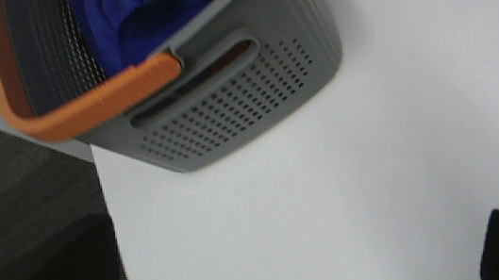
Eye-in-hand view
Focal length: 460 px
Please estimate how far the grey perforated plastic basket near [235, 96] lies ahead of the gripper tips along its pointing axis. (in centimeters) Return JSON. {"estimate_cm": 28.7}
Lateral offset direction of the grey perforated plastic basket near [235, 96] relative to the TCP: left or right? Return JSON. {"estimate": "left"}
